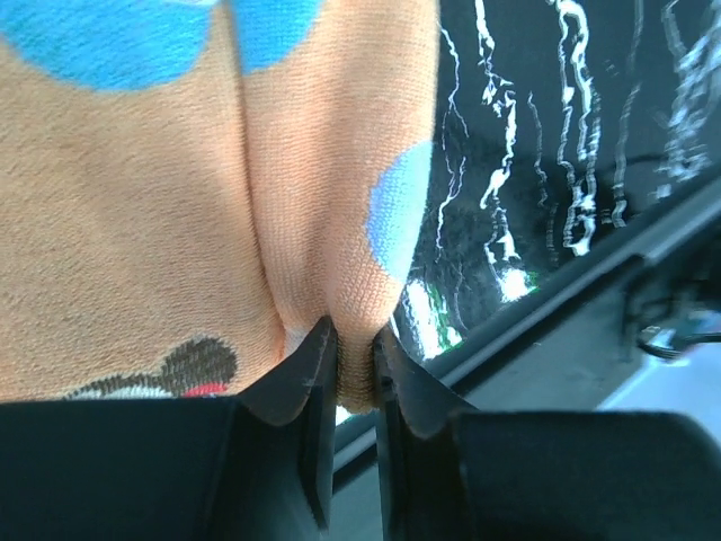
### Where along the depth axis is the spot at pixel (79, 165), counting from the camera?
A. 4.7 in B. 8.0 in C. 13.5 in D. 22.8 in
A. 4.7 in

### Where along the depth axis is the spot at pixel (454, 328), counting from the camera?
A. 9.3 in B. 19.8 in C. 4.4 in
A. 9.3 in

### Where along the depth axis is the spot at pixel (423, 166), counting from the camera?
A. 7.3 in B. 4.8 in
B. 4.8 in

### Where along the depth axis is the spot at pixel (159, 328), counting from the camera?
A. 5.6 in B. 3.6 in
A. 5.6 in

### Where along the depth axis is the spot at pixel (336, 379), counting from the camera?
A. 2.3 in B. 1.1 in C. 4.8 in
C. 4.8 in

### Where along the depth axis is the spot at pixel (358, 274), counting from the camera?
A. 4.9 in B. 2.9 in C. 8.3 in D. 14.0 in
A. 4.9 in

